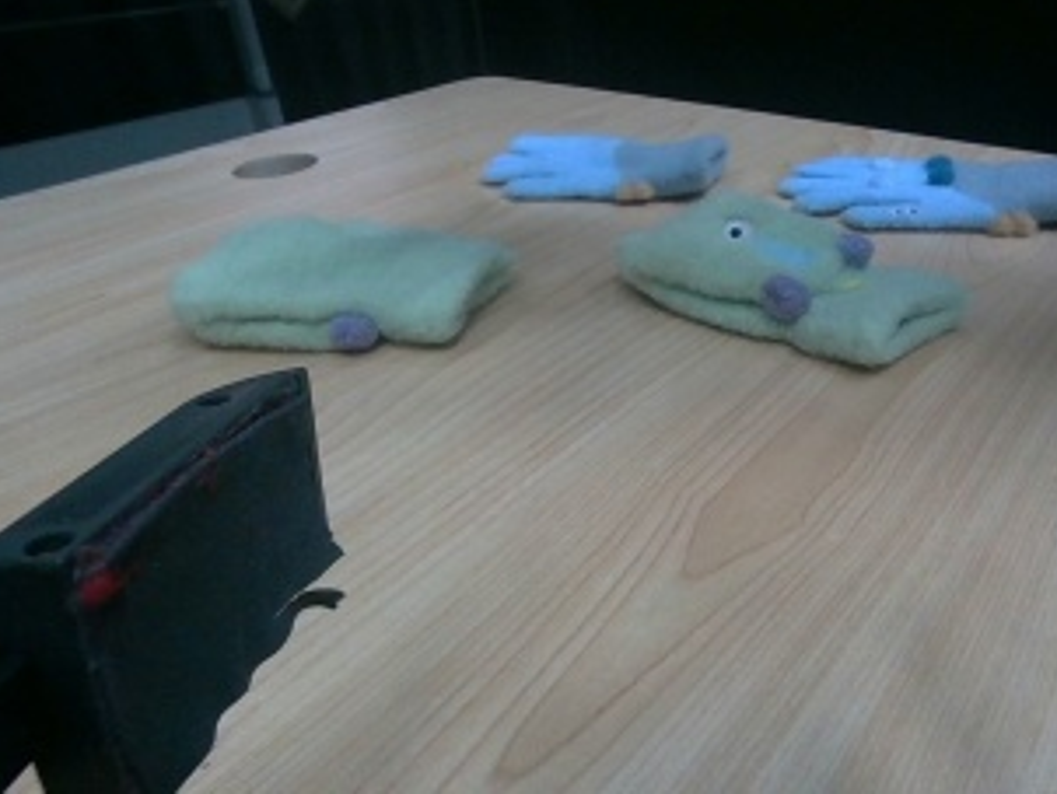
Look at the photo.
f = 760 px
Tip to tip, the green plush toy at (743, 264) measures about 11 centimeters.
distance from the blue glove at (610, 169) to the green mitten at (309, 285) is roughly 18 centimeters
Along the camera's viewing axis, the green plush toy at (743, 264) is 27 centimeters out.
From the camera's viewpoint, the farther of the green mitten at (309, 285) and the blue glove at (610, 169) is the blue glove.
